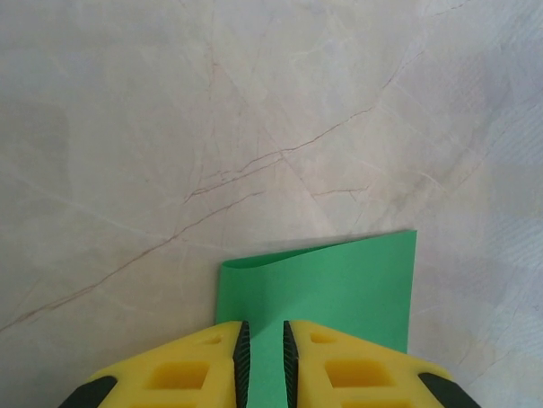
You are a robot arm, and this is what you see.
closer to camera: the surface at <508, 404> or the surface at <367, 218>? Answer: It's the surface at <367, 218>.
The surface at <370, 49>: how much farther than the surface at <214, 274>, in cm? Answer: Around 2.9 centimeters, I think.
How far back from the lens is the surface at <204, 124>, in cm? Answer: 8.2 centimeters from the camera.
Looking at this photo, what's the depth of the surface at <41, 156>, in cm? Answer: Around 6.2 centimeters.
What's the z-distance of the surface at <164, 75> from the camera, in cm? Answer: Close to 7.5 centimeters.
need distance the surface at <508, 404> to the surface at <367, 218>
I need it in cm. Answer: My estimate is 22.8 centimeters.
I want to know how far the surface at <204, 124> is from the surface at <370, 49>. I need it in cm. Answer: Looks like 6.8 centimeters.
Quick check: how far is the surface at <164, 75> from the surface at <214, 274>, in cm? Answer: My estimate is 4.8 centimeters.
